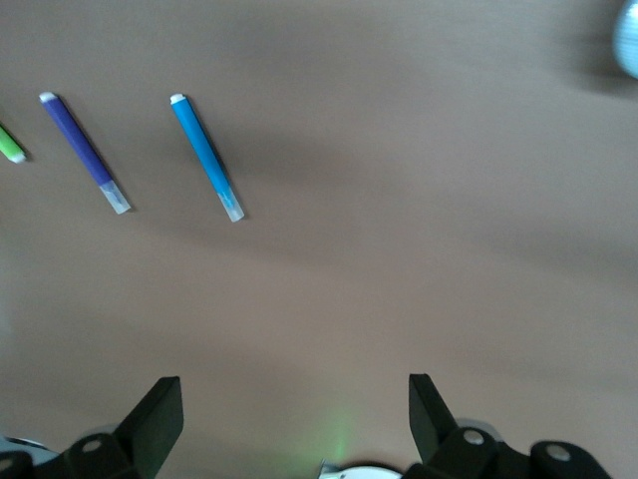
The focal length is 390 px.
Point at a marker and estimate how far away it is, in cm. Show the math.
Position in the image: (180, 104)
Edge pixels: (175, 94), (239, 219)
Span in pixels = √((239 − 175)² + (219 − 94)²) = 140 px
Actual span ≈ 13.1 cm
Depth = focal length × actual span ÷ span in pixels = 390 × 13.1 ÷ 140 = 36.5 cm
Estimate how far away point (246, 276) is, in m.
0.45
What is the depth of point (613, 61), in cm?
28.9
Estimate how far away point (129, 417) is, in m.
0.12
